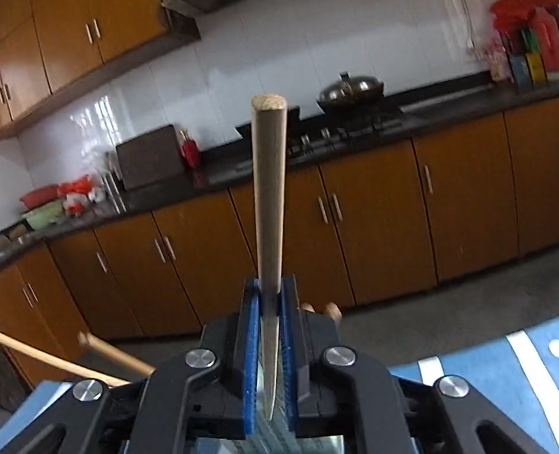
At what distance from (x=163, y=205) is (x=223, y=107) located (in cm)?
72.8

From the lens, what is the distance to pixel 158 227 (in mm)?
1630

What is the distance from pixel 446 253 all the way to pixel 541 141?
65.8 centimetres

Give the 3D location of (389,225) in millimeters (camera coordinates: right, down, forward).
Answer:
(459, 0, 1486)

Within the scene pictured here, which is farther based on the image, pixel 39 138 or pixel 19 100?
pixel 39 138

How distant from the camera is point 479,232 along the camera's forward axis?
144.0 cm

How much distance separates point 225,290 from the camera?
171.0 centimetres

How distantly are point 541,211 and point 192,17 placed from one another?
2.051 metres

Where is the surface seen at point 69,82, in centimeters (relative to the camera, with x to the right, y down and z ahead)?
(-115.4, -77.1, 165.2)

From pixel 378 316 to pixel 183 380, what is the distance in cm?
164.9

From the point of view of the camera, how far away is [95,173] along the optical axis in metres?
2.154

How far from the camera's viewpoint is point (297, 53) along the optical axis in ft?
5.941

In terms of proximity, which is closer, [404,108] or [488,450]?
[488,450]

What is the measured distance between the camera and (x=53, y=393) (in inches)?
23.34

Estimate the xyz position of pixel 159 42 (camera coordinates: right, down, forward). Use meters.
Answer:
(-0.610, -0.926, 1.616)

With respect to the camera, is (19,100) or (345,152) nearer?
(345,152)

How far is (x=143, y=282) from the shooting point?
1.766 m

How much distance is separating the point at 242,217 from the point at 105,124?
128.4 centimetres

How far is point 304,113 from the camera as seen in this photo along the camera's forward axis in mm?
1925

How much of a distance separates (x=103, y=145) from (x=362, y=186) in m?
1.709

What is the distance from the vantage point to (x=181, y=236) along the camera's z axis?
64.22 inches

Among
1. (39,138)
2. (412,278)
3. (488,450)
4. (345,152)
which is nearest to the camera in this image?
(488,450)

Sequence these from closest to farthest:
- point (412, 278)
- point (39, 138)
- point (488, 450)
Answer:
point (488, 450) < point (412, 278) < point (39, 138)
